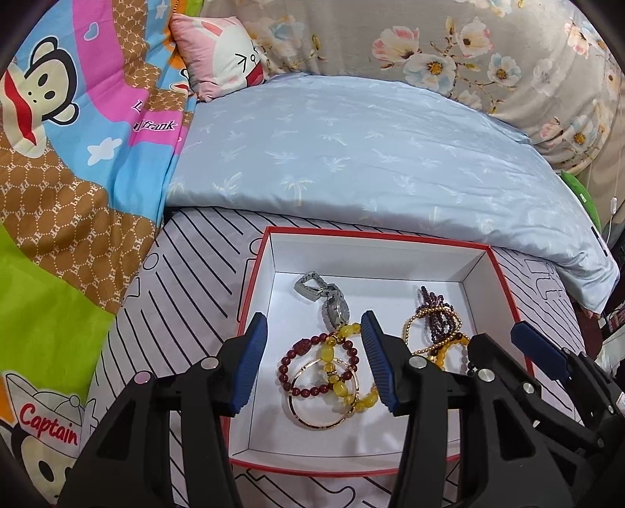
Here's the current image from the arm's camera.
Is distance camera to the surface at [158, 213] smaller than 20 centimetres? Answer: No
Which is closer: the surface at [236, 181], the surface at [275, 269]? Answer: The surface at [275, 269]
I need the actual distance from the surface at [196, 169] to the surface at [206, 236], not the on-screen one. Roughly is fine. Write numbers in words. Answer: Twelve centimetres
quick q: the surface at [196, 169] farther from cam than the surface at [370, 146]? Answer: No
